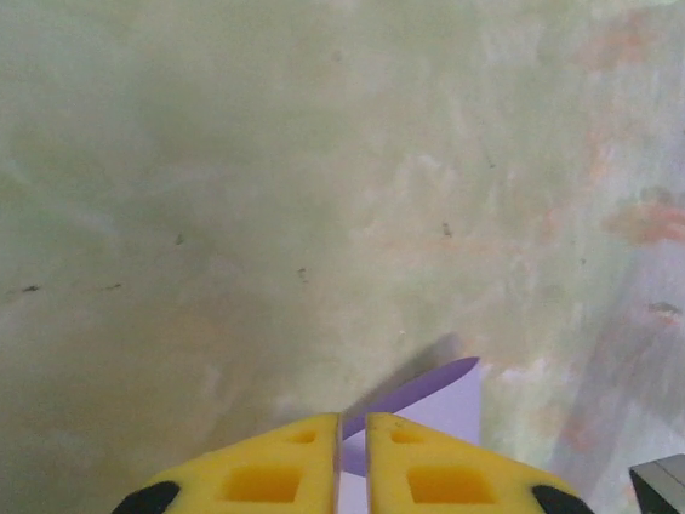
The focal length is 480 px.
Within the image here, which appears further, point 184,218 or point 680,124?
point 680,124

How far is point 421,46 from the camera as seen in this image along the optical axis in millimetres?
122

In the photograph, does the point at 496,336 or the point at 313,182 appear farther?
the point at 496,336

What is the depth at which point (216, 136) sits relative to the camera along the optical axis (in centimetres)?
8.7

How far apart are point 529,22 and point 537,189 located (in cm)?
5.7

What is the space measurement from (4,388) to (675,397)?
0.453 metres

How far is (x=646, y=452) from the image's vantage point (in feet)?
1.085

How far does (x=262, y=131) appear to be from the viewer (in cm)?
9.4

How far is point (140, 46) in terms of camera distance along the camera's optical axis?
0.251ft

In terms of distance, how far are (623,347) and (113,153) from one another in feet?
0.924

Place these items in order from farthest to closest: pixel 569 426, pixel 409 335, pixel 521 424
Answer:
pixel 569 426, pixel 521 424, pixel 409 335

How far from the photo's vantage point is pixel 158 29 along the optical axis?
0.257ft

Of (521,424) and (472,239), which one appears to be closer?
(472,239)

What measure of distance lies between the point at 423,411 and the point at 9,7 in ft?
0.386

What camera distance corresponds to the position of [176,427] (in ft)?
0.290

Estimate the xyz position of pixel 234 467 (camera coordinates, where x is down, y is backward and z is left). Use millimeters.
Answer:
(30, -69, 16)

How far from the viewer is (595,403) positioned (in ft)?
0.804

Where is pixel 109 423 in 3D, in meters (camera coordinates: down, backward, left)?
(0.028, -0.080, 0.039)

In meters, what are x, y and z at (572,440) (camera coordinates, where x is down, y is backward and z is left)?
(0.090, -0.229, -0.113)

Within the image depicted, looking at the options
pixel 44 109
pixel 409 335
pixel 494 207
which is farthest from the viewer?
pixel 494 207

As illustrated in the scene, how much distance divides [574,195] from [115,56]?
180mm

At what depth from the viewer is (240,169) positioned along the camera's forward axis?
9.1 centimetres

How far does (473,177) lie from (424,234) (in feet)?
0.092
